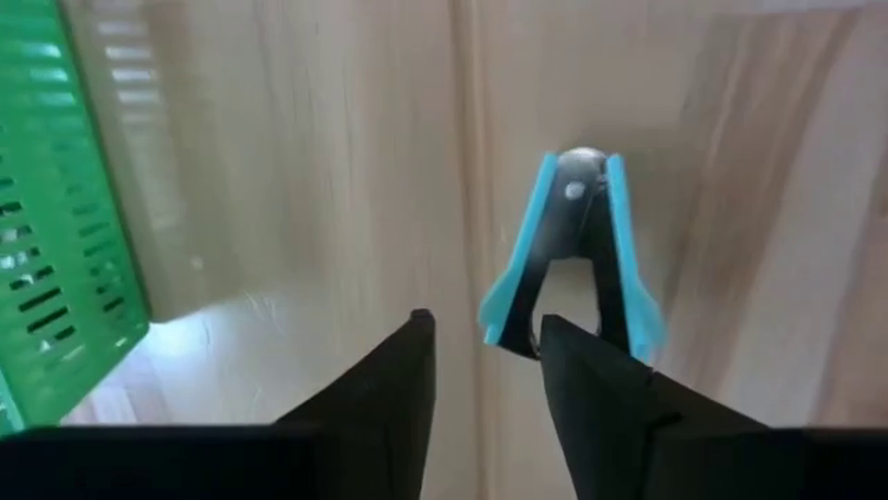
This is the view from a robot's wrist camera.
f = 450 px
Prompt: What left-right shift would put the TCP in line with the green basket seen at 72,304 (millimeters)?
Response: left: 148

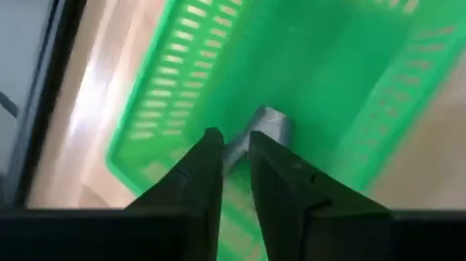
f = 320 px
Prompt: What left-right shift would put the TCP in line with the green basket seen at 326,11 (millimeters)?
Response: right: 66

